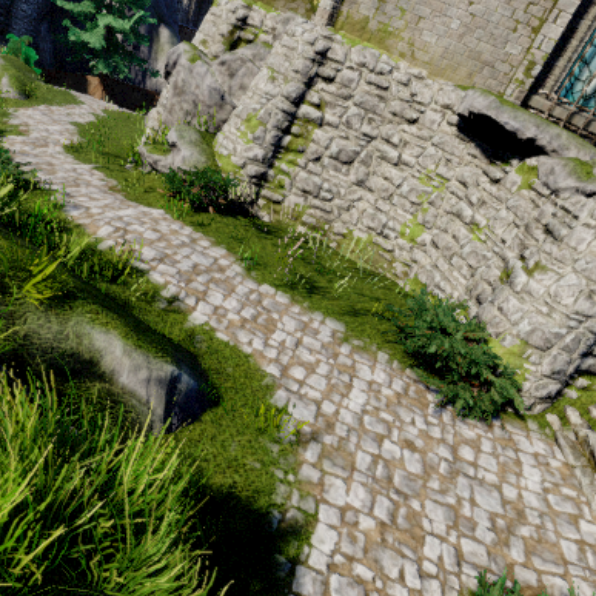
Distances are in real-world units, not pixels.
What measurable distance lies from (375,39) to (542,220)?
6268 mm

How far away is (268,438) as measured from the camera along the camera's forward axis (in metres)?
6.03

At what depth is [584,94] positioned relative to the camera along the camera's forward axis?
1289 cm

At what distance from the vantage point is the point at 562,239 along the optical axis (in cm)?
905

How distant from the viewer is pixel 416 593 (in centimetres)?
493

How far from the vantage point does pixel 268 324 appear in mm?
8324

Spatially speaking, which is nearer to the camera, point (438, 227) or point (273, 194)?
point (438, 227)

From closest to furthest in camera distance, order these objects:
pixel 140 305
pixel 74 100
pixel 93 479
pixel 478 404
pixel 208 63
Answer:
pixel 93 479, pixel 140 305, pixel 478 404, pixel 208 63, pixel 74 100

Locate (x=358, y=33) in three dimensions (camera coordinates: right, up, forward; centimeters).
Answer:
(133, 621, 1325)

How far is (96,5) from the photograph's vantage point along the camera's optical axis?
27.2 meters

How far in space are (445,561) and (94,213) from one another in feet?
27.9

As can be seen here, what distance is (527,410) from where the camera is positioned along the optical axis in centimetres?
889

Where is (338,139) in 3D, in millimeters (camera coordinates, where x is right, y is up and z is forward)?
(905, 3834, 13315)

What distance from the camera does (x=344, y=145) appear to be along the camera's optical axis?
1332 centimetres

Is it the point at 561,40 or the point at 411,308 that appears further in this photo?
the point at 561,40

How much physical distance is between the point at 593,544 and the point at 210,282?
679 centimetres

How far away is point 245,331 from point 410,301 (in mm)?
3044

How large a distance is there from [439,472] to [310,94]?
988 cm

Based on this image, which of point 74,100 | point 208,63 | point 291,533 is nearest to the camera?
point 291,533

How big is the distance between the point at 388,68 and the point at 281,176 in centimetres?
345

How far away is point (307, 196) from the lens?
13.6 m

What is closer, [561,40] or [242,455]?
[242,455]

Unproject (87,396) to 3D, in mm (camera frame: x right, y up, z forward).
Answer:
(-2150, -1007, 4713)
